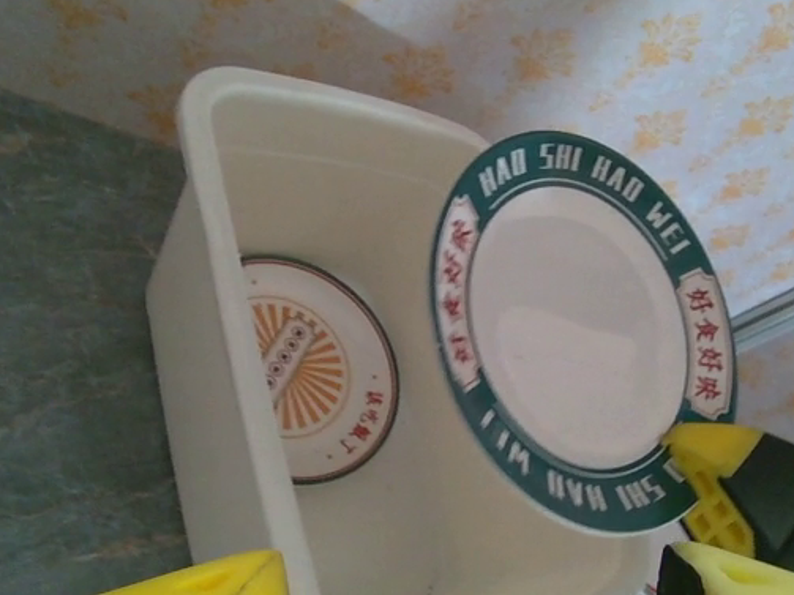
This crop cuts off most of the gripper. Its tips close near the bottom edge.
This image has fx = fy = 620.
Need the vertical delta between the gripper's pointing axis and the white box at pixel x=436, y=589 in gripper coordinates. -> down by 11.8 in
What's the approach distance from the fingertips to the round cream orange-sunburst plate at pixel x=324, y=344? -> 14.4 in
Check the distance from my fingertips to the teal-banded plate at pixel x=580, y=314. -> 8.3 in
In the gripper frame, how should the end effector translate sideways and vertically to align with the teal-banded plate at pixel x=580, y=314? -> right by 1.9 in and down by 1.6 in
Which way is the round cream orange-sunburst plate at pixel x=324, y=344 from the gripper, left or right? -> left
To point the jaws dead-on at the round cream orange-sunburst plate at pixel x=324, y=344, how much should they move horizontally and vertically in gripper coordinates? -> left by 4.6 in and down by 5.4 in
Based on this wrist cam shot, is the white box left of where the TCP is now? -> yes
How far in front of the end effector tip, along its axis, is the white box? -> 10.8 in
